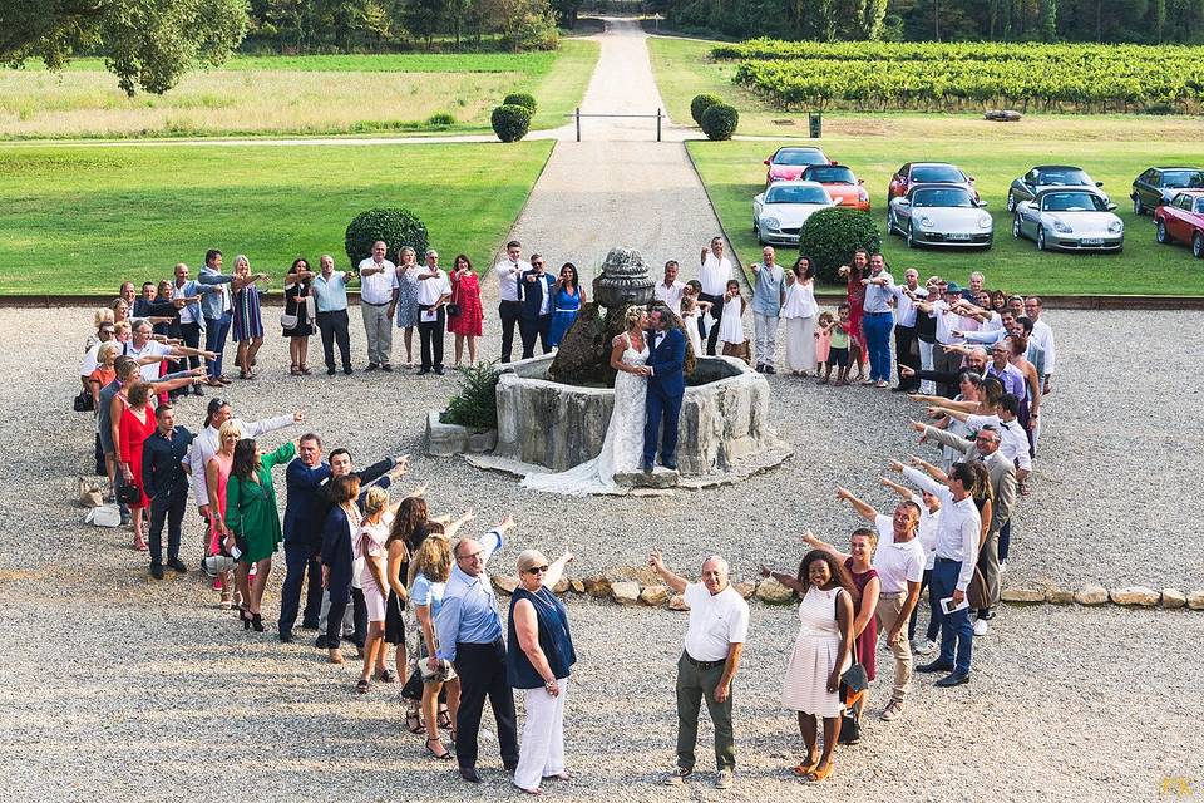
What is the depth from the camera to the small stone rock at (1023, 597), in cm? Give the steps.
Edges: (1001, 595), (1045, 598)
True span across the view ~ 36.4 cm
Span in pixels = sqrt((1045 - 1001)**2 + (598 - 595)**2) = 44 px
Focal length ~ 1390 px
Distance = focal length * true span / span in pixels = 1390 * 36.4 / 44 = 1149.9 cm
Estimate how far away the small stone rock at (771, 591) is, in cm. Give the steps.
Edges: (757, 585), (794, 601)
True span across the view ~ 32.9 cm
Span in pixels = sqrt((794 - 757)**2 + (601 - 585)**2) = 40 px
Distance = focal length * true span / span in pixels = 1390 * 32.9 / 40 = 1143.3 cm
